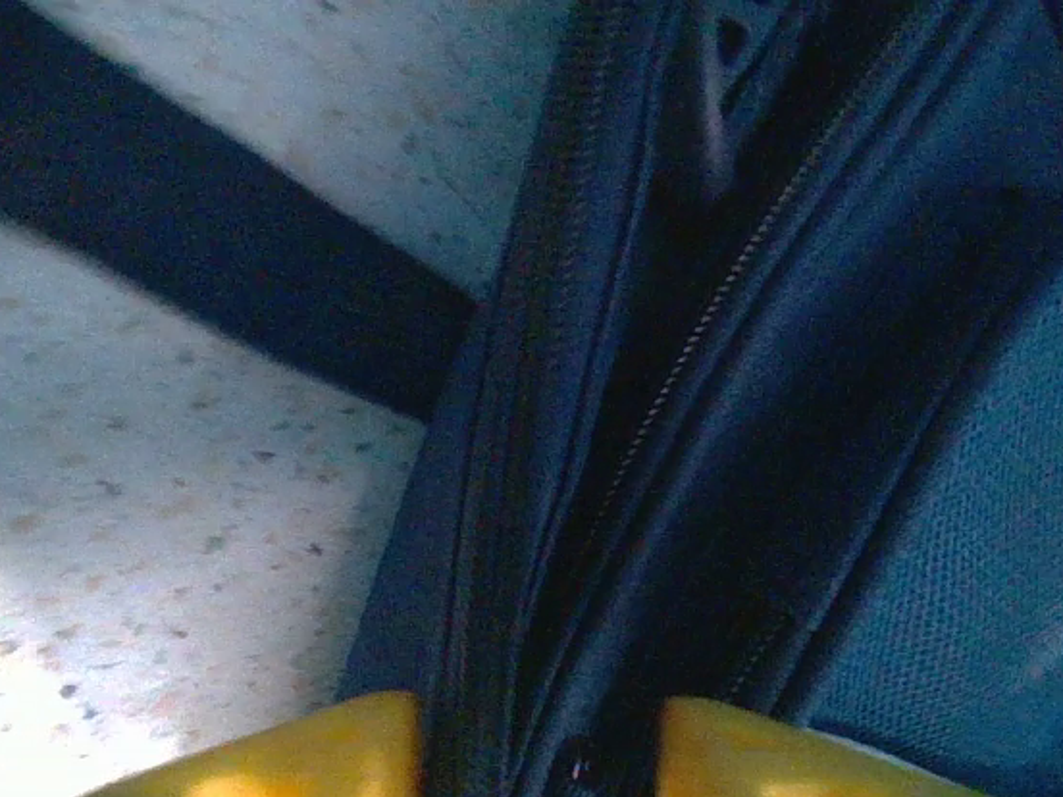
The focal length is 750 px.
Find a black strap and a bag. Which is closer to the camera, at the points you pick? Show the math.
Black strap: at (35, 129), depth ≈ 8.8 cm
Bag: at (784, 447), depth ≈ 12.2 cm
Compare the depths: 8.8 < 12.2
Closer: black strap
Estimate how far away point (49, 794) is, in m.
0.11
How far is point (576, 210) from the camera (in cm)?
9.3
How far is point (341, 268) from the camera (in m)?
0.12
